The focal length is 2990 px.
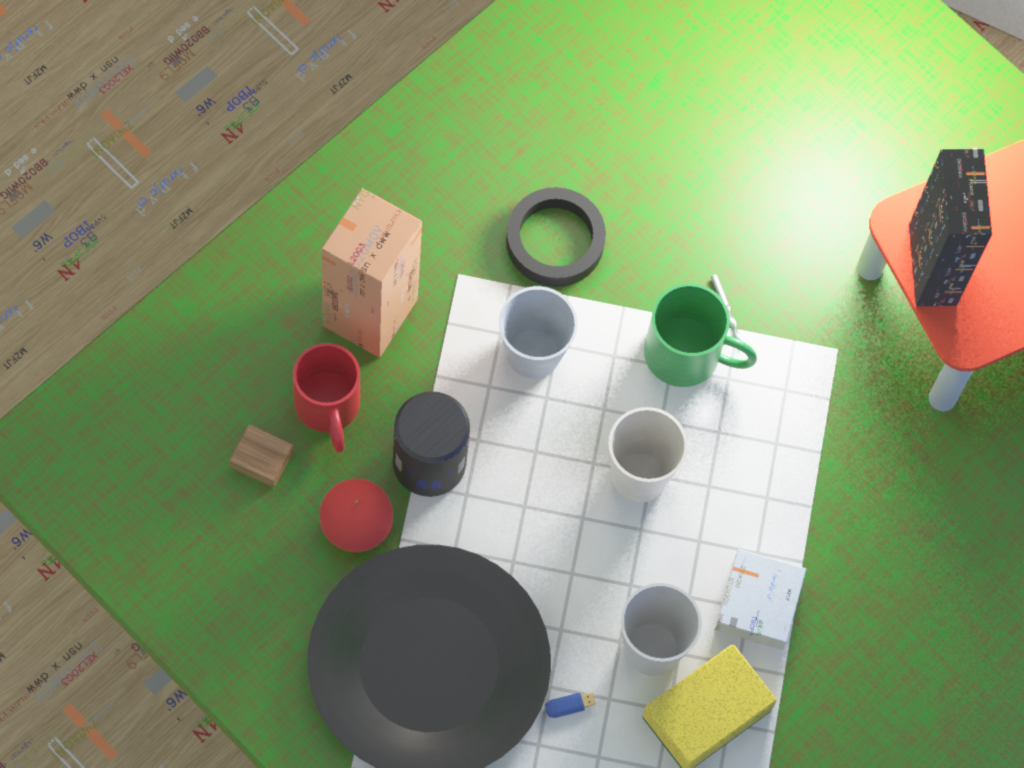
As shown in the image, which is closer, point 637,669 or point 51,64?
point 637,669

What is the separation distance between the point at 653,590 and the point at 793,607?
15.4cm

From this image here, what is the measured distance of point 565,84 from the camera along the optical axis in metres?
3.171

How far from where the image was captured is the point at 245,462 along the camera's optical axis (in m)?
2.977

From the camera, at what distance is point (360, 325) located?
2997 mm

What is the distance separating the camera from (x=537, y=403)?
9.966ft

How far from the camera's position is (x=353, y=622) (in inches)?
115.55

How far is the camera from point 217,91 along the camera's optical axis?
3.918 meters

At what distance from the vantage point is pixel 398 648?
293.4 cm

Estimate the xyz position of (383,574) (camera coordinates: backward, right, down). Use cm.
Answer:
(-295.0, -12.7, 18.8)

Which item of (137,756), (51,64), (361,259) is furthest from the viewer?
(51,64)

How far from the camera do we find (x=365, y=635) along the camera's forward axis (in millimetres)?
2936

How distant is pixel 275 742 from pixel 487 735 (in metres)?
0.205

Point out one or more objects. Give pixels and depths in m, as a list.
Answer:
- can (430, 443): 2.899 m

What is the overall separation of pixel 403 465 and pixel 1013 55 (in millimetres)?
1413

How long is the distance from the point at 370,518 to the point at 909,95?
0.761 metres

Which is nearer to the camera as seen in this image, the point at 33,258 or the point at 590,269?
the point at 590,269

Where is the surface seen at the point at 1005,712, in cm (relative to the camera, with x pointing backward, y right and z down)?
(-294.8, 48.6, 32.3)
